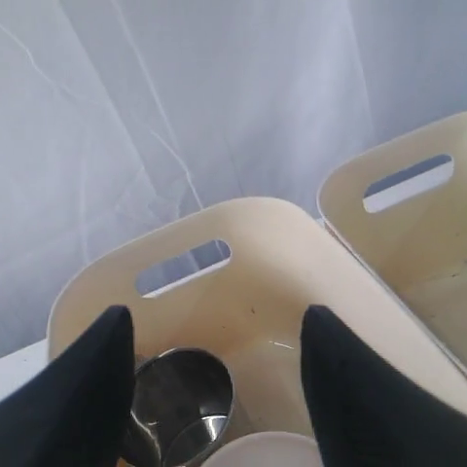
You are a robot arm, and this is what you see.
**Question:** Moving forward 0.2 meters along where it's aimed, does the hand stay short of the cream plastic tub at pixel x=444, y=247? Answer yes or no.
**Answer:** yes

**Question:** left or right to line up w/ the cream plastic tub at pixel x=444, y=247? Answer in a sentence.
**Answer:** Aligning the TCP with the cream plastic tub at pixel x=444, y=247 requires a shift to the right.

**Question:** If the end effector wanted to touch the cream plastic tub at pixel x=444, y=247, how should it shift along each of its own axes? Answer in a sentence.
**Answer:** The TCP reaches the cream plastic tub at pixel x=444, y=247 after a tool-frame translation of 0.195 meters to the right, 0.100 meters down and 0.272 meters forward.

